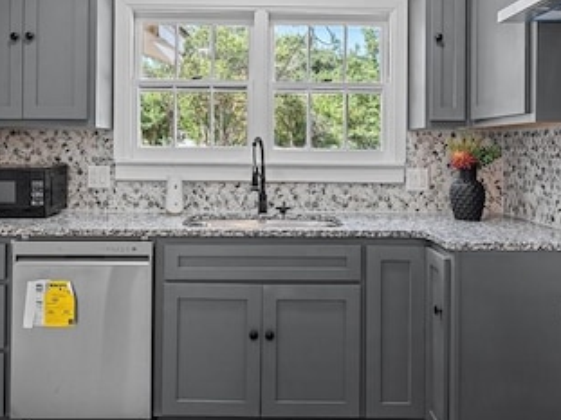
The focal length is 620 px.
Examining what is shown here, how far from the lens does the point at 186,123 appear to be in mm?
3498

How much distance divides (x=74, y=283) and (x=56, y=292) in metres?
0.08

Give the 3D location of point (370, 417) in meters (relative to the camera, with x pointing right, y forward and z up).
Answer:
(0.40, 2.88, -0.92)

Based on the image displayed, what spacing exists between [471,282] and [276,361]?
0.95 m

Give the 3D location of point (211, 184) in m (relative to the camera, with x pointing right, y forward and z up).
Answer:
(-0.39, 3.46, 0.15)

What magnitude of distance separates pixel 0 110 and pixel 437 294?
227 cm

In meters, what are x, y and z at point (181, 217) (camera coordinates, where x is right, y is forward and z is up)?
(-0.53, 3.26, -0.03)

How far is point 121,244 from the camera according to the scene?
2781mm

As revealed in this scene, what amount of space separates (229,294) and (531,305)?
1.25 m

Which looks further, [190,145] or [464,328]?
[190,145]

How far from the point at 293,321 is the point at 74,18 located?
6.00ft

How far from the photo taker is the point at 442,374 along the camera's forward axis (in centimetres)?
264

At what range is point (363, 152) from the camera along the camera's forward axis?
350cm

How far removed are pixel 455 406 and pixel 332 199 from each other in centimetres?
131

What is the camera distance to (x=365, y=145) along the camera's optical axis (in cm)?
354

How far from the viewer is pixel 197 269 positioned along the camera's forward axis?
9.26 ft

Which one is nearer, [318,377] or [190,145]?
[318,377]

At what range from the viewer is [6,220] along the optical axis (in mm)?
2996

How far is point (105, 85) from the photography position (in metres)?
3.21

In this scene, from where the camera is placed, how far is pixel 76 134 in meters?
3.39

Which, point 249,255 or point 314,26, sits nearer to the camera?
point 249,255
